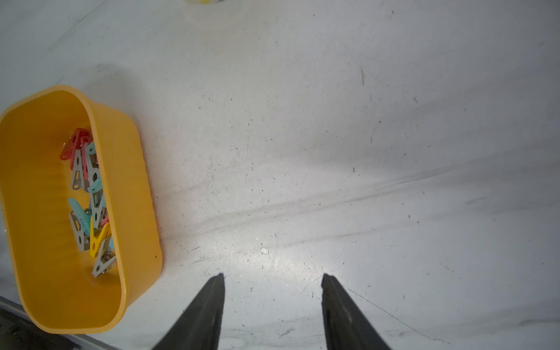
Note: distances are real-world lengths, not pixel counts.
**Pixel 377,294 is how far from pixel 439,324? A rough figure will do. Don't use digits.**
Six centimetres

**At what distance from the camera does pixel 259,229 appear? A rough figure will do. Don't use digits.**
Twenty-three centimetres

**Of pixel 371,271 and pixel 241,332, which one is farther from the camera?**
Pixel 241,332

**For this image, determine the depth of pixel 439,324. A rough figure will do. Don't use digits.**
Nineteen centimetres

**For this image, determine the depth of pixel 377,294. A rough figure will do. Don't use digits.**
Twenty centimetres

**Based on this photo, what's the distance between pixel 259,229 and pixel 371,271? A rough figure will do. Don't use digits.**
Twelve centimetres

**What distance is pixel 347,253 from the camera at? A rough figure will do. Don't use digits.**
Twenty centimetres

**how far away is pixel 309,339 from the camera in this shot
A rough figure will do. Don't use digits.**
Twenty-two centimetres

